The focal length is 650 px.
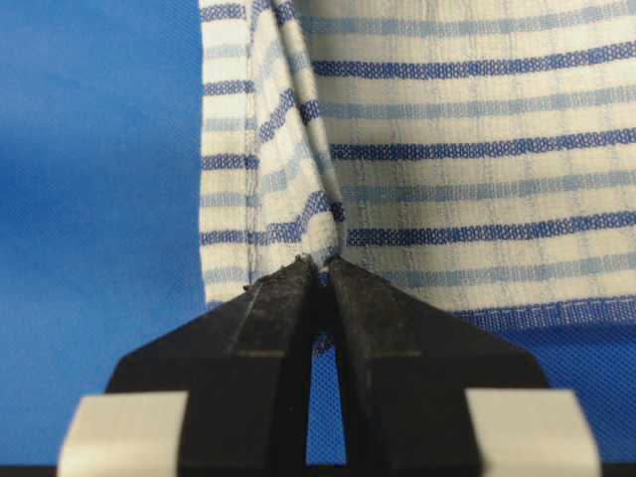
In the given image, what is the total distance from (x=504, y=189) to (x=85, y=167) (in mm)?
141

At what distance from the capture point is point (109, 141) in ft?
0.740

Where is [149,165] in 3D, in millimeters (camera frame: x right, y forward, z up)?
(-57, 222, 28)

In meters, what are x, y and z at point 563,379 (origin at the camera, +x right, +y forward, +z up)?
(0.073, 0.188, -0.038)

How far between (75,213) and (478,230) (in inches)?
5.35

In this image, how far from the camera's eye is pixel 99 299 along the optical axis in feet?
0.720

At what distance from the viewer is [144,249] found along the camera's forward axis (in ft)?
0.718

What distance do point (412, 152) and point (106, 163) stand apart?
106 mm

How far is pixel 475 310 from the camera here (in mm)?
190

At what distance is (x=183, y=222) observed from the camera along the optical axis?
0.714 ft

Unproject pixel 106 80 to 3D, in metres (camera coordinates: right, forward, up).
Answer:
(-0.073, 0.229, 0.059)

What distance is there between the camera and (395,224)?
7.64 inches

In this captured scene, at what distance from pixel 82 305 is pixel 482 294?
0.433 feet

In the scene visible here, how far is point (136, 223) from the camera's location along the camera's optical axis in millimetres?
220

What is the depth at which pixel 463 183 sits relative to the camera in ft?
0.641

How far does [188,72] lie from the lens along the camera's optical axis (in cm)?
22.5

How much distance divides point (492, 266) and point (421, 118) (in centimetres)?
5.0

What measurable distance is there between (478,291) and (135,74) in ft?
0.455
